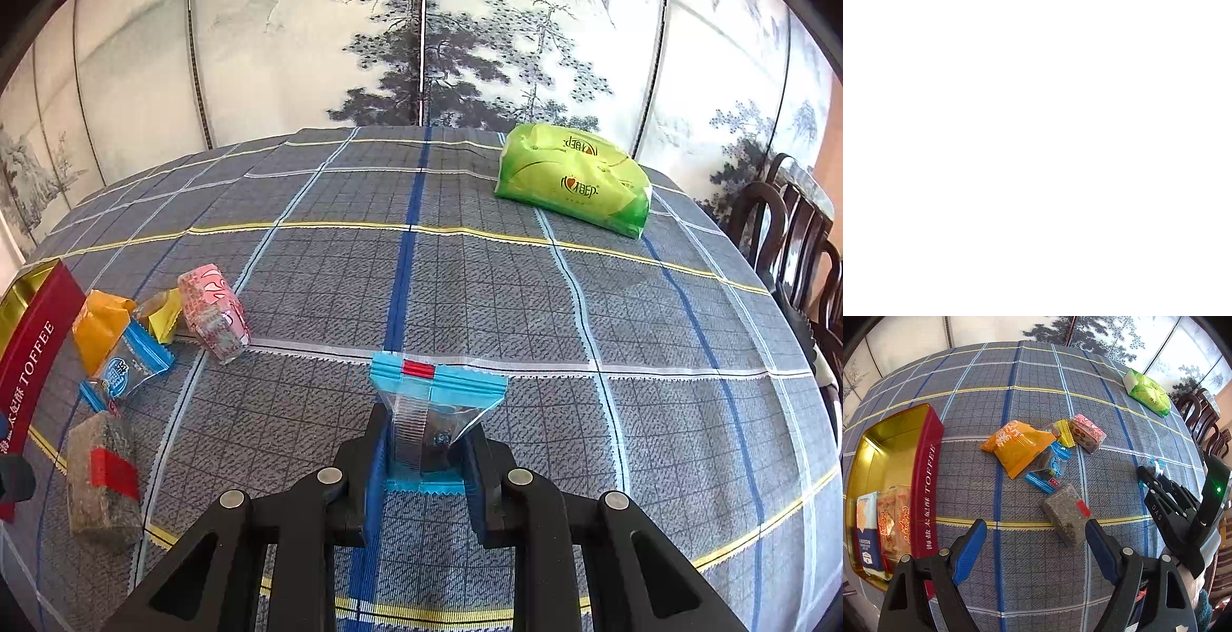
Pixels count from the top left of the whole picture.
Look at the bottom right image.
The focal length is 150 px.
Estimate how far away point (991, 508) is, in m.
0.158
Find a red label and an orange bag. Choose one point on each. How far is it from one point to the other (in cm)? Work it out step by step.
Red label: at (1083, 508), depth ≈ 14.5 cm
Orange bag: at (1017, 446), depth ≈ 15.3 cm
Gap across the image ≈ 9.3 cm
Depth gap = 15.3 - 14.5 = 0.8 cm
Distance = √(gap across the image² + depth gap²) = √(9.3² + 0.8²) = 9.3 cm
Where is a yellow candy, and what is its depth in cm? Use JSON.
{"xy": [1065, 433], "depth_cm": 18.2}
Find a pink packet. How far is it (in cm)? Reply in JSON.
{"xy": [1087, 434], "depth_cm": 17.0}
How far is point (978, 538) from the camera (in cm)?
9.1
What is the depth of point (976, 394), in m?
0.211
